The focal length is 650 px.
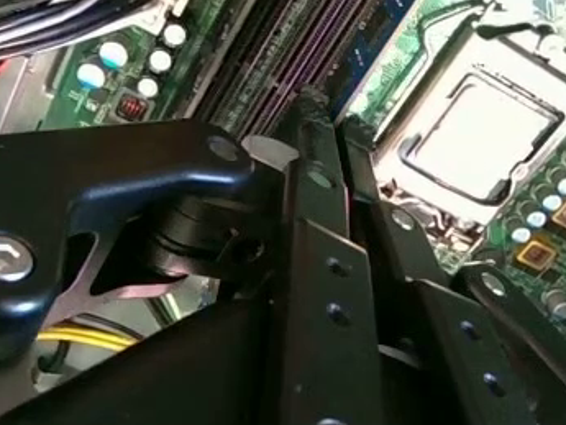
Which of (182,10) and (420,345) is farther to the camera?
(182,10)

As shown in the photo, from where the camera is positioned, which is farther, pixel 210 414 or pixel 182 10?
pixel 182 10

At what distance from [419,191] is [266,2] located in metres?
0.076

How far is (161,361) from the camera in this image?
0.074 m

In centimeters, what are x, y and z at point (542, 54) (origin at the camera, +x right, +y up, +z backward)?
(7.4, 4.5, -18.5)

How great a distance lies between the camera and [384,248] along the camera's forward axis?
0.381 feet

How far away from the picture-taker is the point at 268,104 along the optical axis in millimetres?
191

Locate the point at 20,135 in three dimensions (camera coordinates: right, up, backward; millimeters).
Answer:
(-37, 11, -90)

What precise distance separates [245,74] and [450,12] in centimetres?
6.0

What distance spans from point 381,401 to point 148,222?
0.166ft

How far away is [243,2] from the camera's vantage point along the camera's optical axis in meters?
0.169

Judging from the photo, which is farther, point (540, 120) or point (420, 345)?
point (540, 120)

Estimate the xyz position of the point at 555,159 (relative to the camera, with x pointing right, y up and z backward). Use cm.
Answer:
(8.5, 1.6, -20.3)

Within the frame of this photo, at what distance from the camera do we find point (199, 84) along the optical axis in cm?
17.9

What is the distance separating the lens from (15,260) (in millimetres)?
71

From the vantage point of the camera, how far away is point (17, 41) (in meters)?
0.124

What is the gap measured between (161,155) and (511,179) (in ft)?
0.444

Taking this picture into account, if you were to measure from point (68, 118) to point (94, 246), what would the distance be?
0.383 ft

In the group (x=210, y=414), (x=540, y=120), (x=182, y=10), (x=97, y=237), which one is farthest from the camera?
(x=540, y=120)

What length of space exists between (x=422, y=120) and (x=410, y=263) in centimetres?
9.0

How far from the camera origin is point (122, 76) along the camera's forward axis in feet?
0.615

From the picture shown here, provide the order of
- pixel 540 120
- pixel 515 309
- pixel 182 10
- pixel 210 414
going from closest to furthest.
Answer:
pixel 210 414 → pixel 515 309 → pixel 182 10 → pixel 540 120

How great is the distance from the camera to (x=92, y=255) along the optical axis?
0.312 ft
